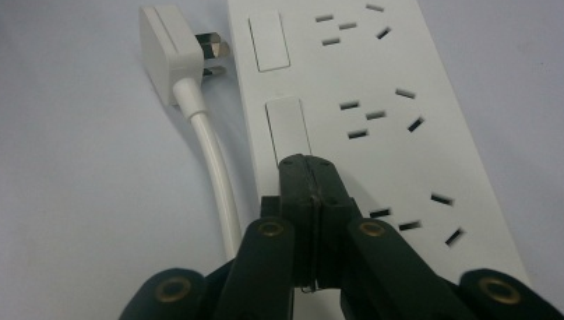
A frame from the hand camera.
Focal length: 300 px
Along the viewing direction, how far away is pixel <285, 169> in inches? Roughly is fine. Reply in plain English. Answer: Looks like 4 inches.
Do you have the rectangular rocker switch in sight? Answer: yes
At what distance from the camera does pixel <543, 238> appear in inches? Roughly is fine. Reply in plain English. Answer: 5 inches.
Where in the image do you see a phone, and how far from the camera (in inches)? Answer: This image doesn't seem to have a phone in it.
